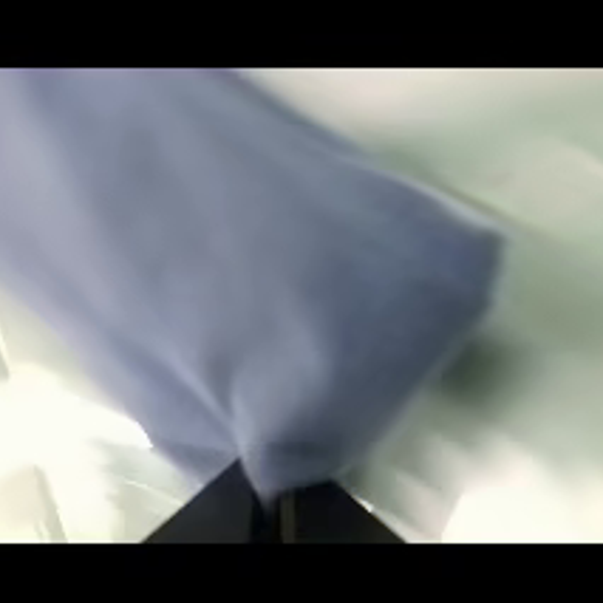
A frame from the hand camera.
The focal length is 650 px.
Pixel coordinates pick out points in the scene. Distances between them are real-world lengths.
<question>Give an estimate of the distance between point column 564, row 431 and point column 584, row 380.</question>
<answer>1.5 cm</answer>
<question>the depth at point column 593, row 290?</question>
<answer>14.3 cm</answer>
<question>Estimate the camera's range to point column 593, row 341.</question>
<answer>14.7 cm</answer>
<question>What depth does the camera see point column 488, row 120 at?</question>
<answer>14.7 cm</answer>
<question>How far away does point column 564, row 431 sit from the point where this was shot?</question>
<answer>15.7 cm</answer>
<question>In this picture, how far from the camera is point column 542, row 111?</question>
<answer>13.9 cm</answer>
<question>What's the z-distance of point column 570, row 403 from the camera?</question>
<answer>15.5 cm</answer>
